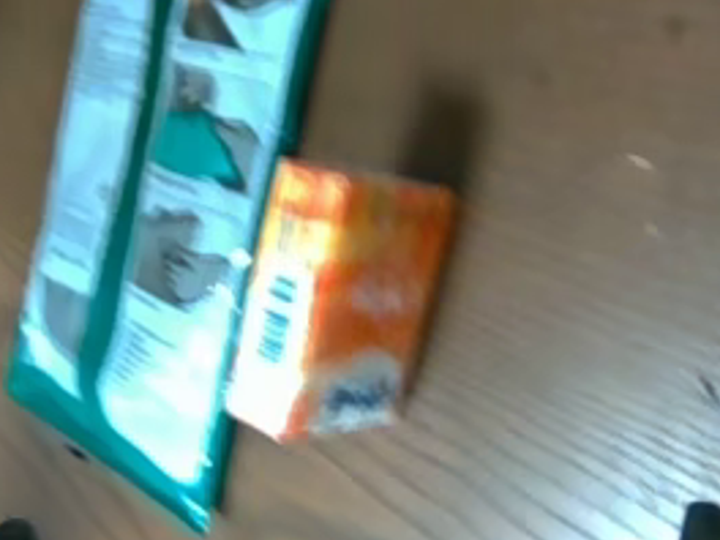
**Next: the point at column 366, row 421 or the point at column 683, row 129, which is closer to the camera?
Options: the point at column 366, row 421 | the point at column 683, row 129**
the point at column 683, row 129

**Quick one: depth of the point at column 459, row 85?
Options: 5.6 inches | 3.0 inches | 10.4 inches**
10.4 inches

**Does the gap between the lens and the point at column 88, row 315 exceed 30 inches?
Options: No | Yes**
No

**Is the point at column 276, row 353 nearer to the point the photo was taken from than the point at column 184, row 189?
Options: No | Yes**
Yes

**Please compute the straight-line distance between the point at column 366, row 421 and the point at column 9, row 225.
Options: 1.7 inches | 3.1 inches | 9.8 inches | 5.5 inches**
9.8 inches

